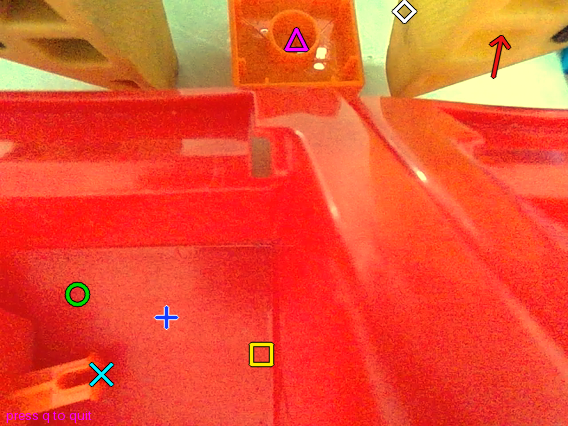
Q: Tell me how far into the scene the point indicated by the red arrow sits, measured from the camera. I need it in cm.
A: 6.9
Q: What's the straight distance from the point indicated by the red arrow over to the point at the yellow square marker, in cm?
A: 8.3
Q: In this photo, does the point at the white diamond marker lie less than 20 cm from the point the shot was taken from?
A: Yes.
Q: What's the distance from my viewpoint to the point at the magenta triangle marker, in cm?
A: 8.6
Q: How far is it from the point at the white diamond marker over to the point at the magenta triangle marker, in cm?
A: 2.6
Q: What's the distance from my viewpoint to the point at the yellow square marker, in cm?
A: 7.8
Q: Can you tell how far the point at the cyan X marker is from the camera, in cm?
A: 7.5
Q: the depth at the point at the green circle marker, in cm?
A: 7.8
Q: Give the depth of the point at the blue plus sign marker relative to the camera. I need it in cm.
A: 7.9
